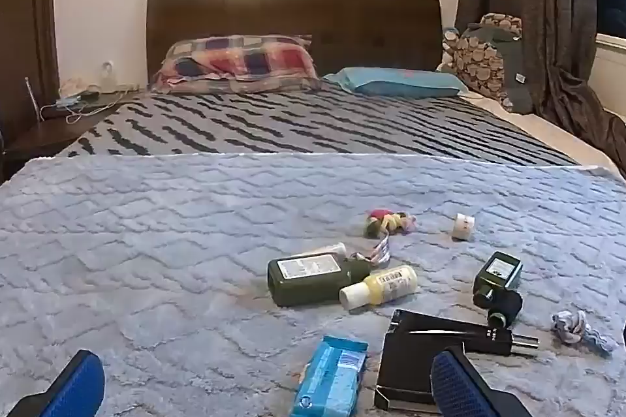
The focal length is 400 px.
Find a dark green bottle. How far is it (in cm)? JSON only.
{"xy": [312, 278], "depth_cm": 39.0}
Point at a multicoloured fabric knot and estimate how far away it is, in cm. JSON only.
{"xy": [388, 224], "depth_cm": 50.7}
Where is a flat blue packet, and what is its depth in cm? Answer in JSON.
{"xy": [328, 383], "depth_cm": 28.2}
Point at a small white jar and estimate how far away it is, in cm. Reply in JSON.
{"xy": [464, 226], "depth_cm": 48.3}
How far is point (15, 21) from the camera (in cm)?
137.7
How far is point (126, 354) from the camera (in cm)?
32.5
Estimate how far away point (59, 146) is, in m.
1.252
